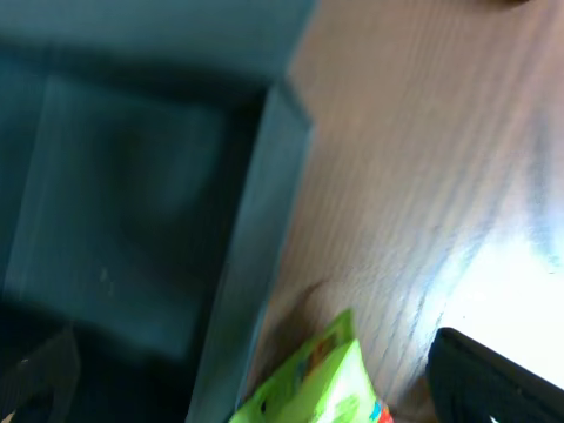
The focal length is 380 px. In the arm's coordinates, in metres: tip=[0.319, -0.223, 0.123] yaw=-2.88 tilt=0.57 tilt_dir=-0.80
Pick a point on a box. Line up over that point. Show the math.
Box: pixel (112, 139)
Going straight down, the gripper lands at: (315, 280)
Gap right in the picture: about -0.138 m
Gap up in the picture: about 0.090 m
Picture right, in the arm's axes = (cos(yaw), sin(yaw)) = (cos(-2.88), sin(-2.88)) = (-0.966, -0.259)
Picture up, in the arm's axes = (-sin(yaw), cos(yaw)) = (0.259, -0.966)
Move = gap right * picture right + gap up * picture up = -0.138 * (-0.966, -0.259) + 0.090 * (0.259, -0.966) = (0.157, -0.051) m
Target = tip + move = (0.319, -0.223) + (0.157, -0.051) = (0.476, -0.274) m
Distance to move = sqrt(0.157^2 + (-0.051)^2) = 0.165 m
Already lined up (within 0.02 m)? 0.165 >= 0.02, so no
